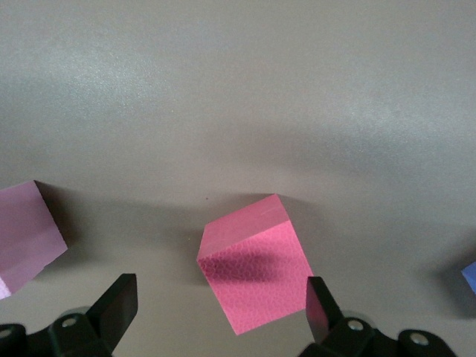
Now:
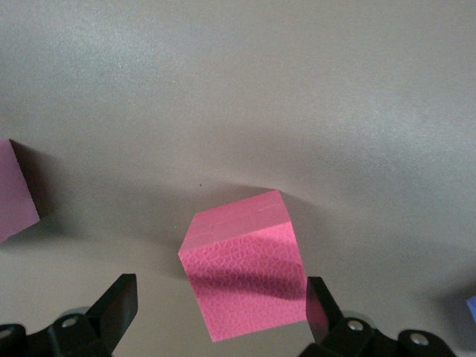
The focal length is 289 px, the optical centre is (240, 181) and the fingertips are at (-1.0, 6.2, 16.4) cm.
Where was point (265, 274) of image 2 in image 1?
[274, 268]
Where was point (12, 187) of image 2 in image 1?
[40, 222]
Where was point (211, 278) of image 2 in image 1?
[228, 278]
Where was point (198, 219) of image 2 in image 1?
[209, 228]
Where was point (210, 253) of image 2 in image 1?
[224, 257]
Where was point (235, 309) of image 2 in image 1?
[252, 302]
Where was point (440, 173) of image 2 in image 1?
[419, 160]
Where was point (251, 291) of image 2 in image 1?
[264, 285]
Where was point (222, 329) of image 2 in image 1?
[243, 322]
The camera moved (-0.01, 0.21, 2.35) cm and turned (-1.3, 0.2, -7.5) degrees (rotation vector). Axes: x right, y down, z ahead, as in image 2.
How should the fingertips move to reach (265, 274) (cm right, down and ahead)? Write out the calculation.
In image 1: (274, 268)
Lens distortion: small, but the point shifts too little to triangulate reliably
Estimated depth: about 15.2 cm
Right of the camera = (x - centre x) * depth / focal length = (265 - 240) * 15.2 / 289 = 1.3 cm
Down from the camera = (y - centre y) * depth / focal length = (274 - 181) * 15.2 / 289 = 4.9 cm
From the fingertips = (right, down, depth) - fingertips = (1.3, 4.9, 15.2) - (-1.0, 6.2, 16.4) = (2.3, -1.3, -1.2) cm
Would closing now pinch that exact spot? maybe
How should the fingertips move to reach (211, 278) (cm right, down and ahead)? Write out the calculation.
In image 1: (228, 278)
Lens distortion: small
Corrected for the turn = (228, 278) rotated by (1.3, -0.2, 7.5) degrees = (215, 268)
Shift in y = 268 - 278 = -10 px
Pixels from centre = 268 - 181 = 87 px
Depth = (focal length * move down - pixels from centre * move ahead) / shift = (289 * 0.21 - 87 * 2.35) / (-10) = (60.69 - 204.45) / (-10) = -143.76 / (-10) = 14.4 cm
Right of the camera = (x - centre x) * depth / focal length = (211 - 240) * 14.4 / 289 = -1.4 cm
Down from the camera = (y - centre y) * depth / focal length = (278 - 181) * 14.4 / 289 = 4.8 cm
From the fingertips = (right, down, depth) - fingertips = (-1.4, 4.8, 14.4) - (-1.0, 6.2, 16.4) = (-0.4, -1.4, -2.0) cm
Would closing now pinch that exact spot? maybe
